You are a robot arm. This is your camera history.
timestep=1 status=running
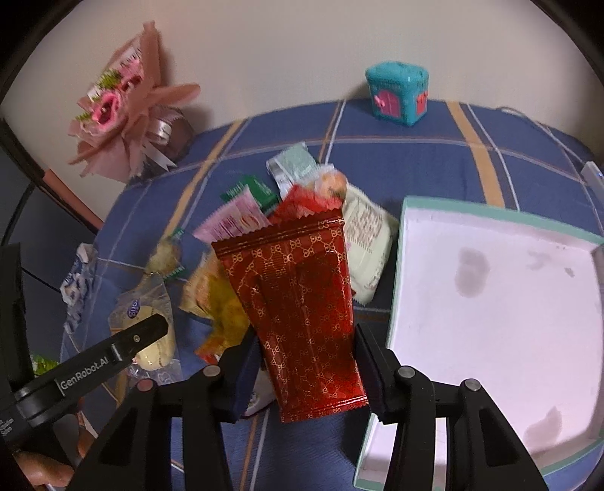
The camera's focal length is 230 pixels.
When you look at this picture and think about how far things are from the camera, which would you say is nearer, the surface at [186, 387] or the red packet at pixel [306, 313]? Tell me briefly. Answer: The surface at [186, 387], I think.
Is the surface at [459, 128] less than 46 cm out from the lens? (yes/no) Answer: Yes.
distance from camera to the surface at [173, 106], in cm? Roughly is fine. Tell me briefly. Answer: Approximately 29 cm.
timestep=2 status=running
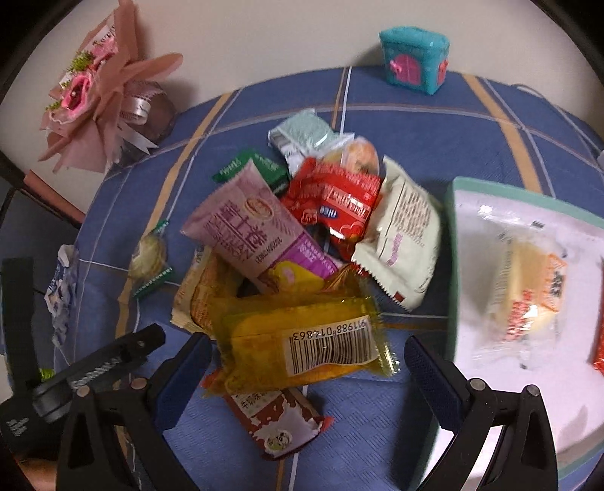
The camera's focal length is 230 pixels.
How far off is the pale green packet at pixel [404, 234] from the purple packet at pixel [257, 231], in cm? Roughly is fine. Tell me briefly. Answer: ~8 cm
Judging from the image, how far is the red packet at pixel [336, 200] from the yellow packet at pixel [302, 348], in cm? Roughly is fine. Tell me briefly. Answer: 9 cm
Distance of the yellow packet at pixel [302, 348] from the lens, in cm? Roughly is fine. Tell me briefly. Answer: That's 10 cm.
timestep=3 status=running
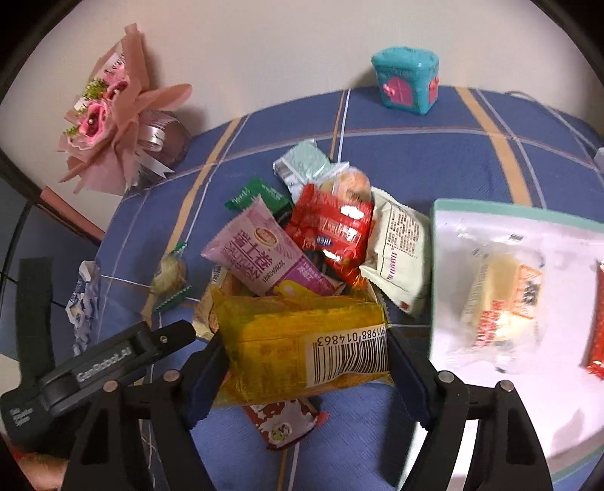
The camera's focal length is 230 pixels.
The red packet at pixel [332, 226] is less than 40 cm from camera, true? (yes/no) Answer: Yes.
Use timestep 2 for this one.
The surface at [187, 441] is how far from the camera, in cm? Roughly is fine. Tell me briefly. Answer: Its depth is about 14 cm.
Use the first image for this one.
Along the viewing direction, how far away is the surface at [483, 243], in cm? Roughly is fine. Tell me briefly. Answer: Around 17 cm.
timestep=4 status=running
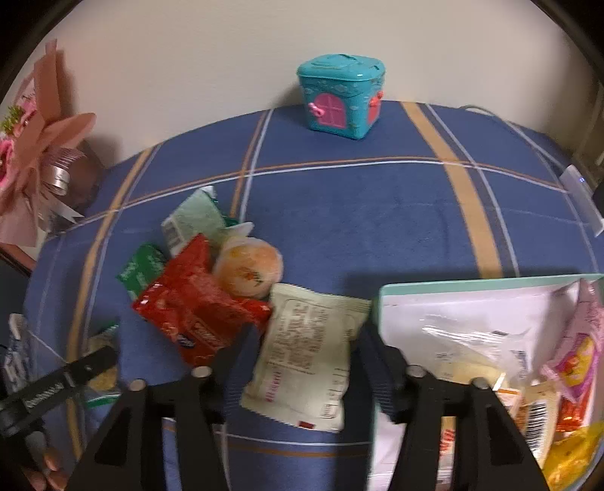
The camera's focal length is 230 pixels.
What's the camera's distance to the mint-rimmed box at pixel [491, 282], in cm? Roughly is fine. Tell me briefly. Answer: Roughly 11 cm from the viewpoint.
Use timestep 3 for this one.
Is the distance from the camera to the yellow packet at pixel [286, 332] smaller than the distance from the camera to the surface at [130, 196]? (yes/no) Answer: Yes.
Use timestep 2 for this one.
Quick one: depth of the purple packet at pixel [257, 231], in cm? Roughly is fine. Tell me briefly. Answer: Maybe 13 cm.
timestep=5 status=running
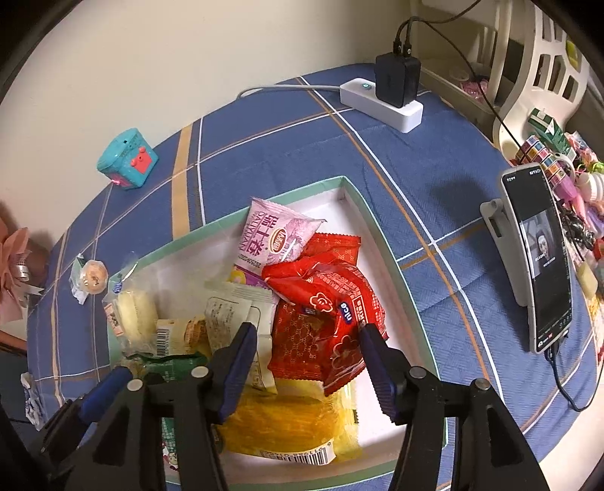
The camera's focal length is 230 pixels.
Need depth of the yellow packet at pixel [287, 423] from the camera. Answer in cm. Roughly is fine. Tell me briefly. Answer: I'd say 11 cm.
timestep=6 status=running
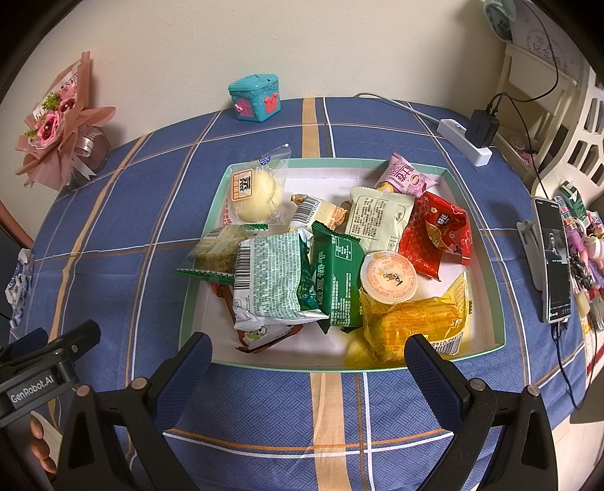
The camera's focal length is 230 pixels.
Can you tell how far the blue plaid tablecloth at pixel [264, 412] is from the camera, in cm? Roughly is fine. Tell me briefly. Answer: Depth: 16 cm.
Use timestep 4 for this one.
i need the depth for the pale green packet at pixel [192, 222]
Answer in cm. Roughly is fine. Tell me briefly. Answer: The pale green packet at pixel [192, 222] sits about 16 cm away.
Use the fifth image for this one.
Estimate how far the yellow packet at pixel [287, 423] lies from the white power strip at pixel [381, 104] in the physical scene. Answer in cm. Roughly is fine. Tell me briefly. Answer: Best guess: 33 cm.
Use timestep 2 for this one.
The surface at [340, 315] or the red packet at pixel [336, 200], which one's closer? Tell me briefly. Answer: It looks like the surface at [340, 315] is nearer.
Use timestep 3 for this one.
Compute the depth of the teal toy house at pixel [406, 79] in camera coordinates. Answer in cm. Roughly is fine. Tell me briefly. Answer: Looks like 20 cm.
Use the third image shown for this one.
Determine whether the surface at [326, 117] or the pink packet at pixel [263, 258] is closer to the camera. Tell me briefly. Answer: The pink packet at pixel [263, 258] is closest.
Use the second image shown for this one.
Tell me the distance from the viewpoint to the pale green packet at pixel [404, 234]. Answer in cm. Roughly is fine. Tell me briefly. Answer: I'd say 12 cm.
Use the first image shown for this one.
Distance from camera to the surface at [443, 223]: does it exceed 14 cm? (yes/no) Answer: Yes.
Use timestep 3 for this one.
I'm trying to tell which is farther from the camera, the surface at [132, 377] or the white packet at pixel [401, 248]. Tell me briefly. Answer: That's the white packet at pixel [401, 248].
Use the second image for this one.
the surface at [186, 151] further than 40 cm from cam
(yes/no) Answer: No.
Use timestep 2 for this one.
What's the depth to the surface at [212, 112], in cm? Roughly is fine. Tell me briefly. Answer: About 32 cm.
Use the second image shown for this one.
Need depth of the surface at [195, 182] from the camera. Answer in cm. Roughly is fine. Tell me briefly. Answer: The camera is 25 cm from the surface at [195, 182].
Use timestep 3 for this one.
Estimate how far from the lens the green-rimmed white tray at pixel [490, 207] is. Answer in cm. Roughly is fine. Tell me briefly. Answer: About 14 cm from the camera.
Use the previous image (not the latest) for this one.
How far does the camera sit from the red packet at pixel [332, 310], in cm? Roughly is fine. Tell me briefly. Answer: 12 cm, roughly.
